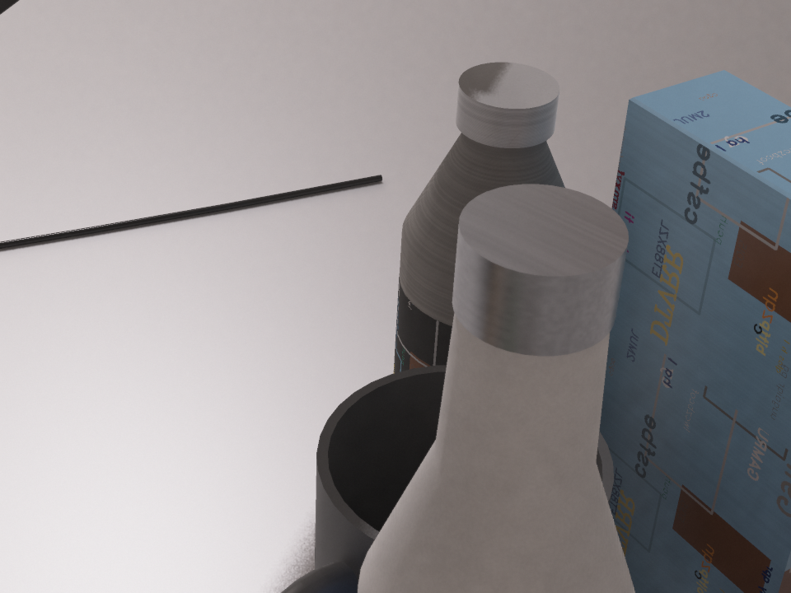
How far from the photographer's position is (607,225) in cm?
25.1

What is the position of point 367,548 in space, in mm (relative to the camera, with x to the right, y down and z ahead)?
(-7, 64, 358)

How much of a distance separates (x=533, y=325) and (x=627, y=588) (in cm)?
7.9

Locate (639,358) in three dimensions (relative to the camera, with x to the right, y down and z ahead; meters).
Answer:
(0.074, 0.019, 0.428)

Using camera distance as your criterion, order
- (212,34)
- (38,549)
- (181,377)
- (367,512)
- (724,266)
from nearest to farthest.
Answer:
(724,266) < (367,512) < (38,549) < (181,377) < (212,34)

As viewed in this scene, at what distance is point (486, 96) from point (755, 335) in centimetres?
10.3

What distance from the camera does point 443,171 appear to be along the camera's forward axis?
432 millimetres

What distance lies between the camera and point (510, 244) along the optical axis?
9.63 inches

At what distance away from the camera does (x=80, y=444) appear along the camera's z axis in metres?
0.540

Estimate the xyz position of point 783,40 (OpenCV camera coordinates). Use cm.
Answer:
(23.8, -15.7, 86.5)

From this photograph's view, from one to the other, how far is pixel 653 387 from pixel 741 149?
85 millimetres

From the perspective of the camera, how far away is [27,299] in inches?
24.16

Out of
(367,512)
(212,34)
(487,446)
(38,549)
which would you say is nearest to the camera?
(487,446)

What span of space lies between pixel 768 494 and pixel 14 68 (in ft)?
1.760

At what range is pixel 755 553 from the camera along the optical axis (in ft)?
1.345

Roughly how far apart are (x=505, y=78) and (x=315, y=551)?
0.490 feet

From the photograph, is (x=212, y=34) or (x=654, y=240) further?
(x=212, y=34)

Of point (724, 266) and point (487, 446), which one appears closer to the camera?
point (487, 446)

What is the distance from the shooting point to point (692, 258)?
1.295 ft

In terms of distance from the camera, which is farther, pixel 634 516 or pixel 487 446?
pixel 634 516

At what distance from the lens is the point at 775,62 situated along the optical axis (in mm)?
840

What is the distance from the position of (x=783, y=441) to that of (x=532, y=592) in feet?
0.457

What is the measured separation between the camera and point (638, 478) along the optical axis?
1.467 ft
